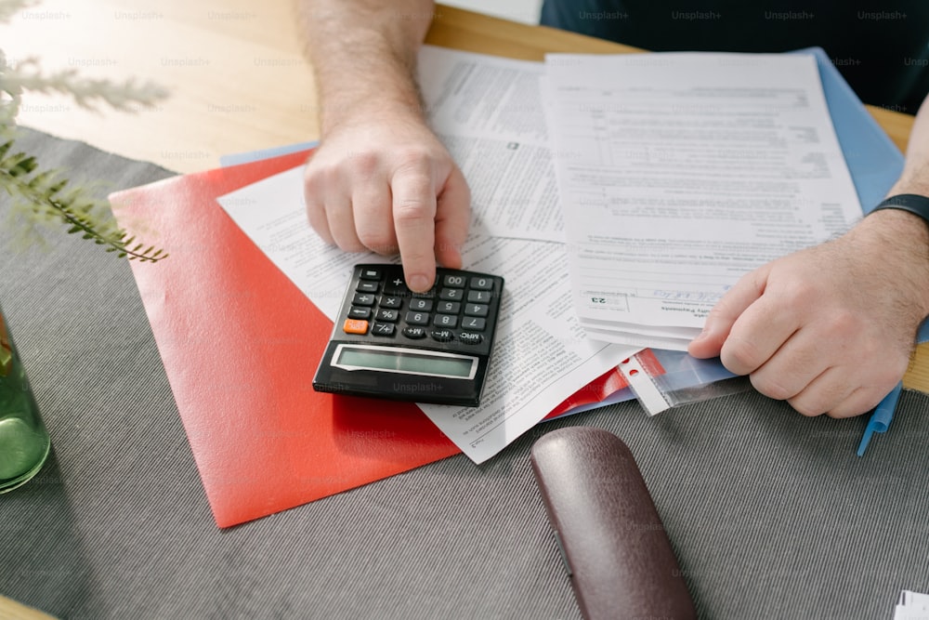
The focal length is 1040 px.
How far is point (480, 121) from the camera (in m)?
0.76
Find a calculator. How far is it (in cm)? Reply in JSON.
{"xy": [412, 336], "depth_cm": 61.5}
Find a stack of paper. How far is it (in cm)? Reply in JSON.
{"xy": [687, 181], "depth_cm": 70.9}
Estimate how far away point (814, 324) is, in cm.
60.5
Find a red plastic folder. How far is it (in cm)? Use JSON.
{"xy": [262, 360], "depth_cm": 61.9}
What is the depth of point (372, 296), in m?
0.64
